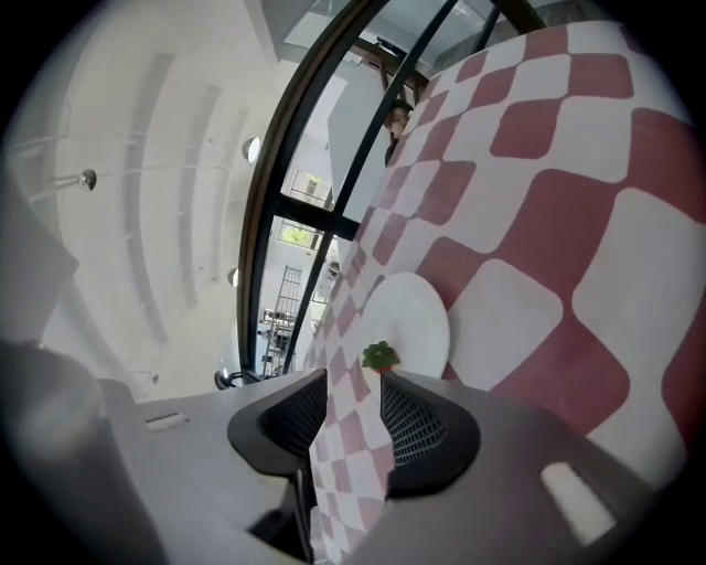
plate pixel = x=414, y=320
